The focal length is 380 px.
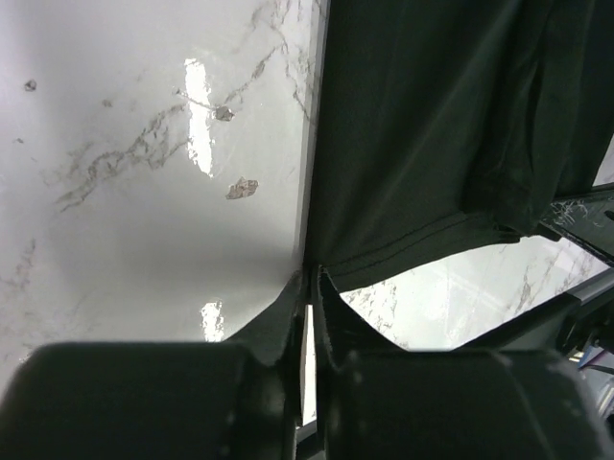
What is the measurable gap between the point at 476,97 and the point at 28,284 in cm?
17.6

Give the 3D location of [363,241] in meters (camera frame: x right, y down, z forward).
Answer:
(0.021, 0.004, 0.159)

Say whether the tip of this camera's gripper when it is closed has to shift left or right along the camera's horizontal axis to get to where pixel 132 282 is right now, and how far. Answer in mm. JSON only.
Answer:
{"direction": "left", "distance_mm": 53}

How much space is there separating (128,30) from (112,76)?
0.037ft

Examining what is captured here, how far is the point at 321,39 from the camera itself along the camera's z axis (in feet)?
0.375

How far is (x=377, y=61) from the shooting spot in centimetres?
12.5

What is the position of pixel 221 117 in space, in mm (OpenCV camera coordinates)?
(-26, -33, 108)

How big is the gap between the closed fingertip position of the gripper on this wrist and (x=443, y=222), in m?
0.080

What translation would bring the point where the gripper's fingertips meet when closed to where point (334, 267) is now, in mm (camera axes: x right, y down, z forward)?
(11, -4, 6)

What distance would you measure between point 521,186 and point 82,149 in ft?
0.610

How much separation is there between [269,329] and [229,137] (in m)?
0.058

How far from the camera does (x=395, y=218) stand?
6.50 inches

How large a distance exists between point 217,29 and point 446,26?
0.284 ft

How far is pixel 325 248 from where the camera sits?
148 mm

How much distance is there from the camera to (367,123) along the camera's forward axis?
133 millimetres

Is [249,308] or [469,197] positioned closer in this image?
[249,308]

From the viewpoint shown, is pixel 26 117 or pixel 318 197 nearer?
pixel 26 117

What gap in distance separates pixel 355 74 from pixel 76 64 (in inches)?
3.08

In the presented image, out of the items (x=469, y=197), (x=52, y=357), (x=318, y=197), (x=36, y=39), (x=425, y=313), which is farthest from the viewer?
(x=425, y=313)

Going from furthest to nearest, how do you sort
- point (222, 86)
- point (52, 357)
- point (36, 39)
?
point (222, 86) > point (36, 39) > point (52, 357)

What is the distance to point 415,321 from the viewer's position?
0.717 feet

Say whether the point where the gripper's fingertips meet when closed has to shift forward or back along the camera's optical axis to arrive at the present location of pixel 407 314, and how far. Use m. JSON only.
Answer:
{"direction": "forward", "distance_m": 0.061}

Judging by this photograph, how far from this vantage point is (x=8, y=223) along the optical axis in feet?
0.296

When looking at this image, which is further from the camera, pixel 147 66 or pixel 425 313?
pixel 425 313

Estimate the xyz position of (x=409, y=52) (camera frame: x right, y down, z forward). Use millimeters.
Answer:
(34, -63, 132)

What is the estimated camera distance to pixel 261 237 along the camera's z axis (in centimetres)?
13.3

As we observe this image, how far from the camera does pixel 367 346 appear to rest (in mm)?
77
